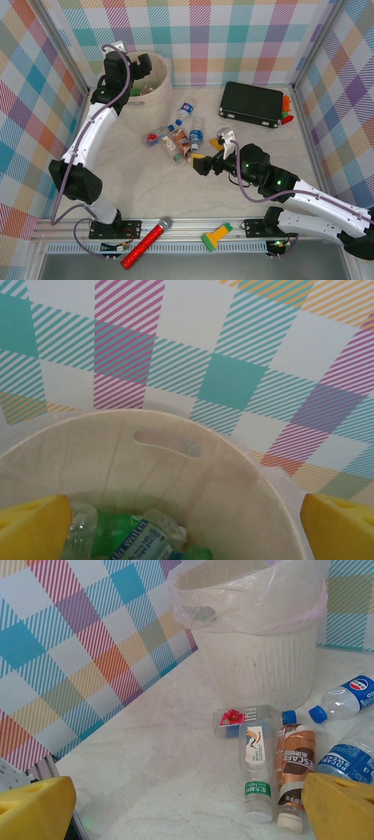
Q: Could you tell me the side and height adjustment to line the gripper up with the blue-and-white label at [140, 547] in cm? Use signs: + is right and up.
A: [-5.3, -18.9]
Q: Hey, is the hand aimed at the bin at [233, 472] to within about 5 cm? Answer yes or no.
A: No.
